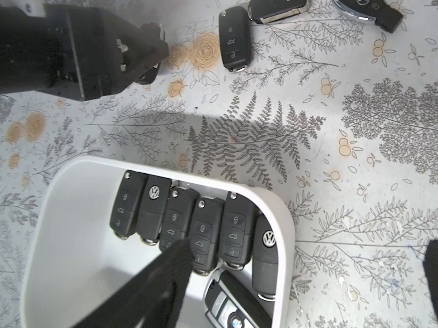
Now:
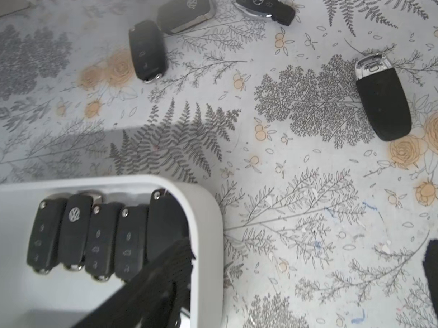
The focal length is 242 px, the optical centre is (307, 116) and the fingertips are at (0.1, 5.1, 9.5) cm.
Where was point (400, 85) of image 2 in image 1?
out of view
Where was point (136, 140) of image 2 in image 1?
[214, 129]
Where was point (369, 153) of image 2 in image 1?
out of view
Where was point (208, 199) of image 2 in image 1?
[283, 208]
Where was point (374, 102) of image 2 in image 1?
out of view
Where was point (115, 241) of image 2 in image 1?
[189, 229]
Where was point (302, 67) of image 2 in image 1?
[402, 83]
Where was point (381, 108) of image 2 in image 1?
out of view
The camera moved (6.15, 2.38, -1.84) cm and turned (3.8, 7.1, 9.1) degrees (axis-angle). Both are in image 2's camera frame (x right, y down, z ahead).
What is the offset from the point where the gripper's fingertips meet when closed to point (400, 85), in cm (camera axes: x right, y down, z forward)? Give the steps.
Match in image 1: out of view, so can't triangulate
Depth by eye ≈ 22.6 cm
Right of the camera ≈ 8.7 cm
Down from the camera ≈ -2.7 cm
From the fingertips = (right, down, depth) - fingertips = (8.7, -2.7, 22.6) - (0.1, 5.1, 9.5) = (8.6, -7.8, 13.1) cm
Between the fingers? no
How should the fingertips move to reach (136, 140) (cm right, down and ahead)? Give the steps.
Match in image 1: (214, 129)
Lens distortion: small
Without the rotation = (214, 129) rotated by (-3.8, -7.1, -9.1) degrees = (182, 164)
Parallax in x = 182 - 136 = 46 px
Pixels from centre = 182 - 307 = -125 px
Depth = (focal length * move right - pixels from centre * move ahead) / parallax = (242 * 6.15 - (-125) * (-1.84)) / 46 = (1488.3 - 230) / 46 = 1258.3 / 46 = 27.4 cm
Right of the camera = (x - centre x) * depth / focal length = (136 - 307) * 27.4 / 242 = -19.4 cm
Down from the camera = (y - centre y) * depth / focal length = (140 - 116) * 27.4 / 242 = 2.7 cm
From the fingertips = (right, down, depth) - fingertips = (-19.4, 2.7, 27.4) - (0.1, 5.1, 9.5) = (-19.5, -2.4, 17.9) cm
Between the fingers? no
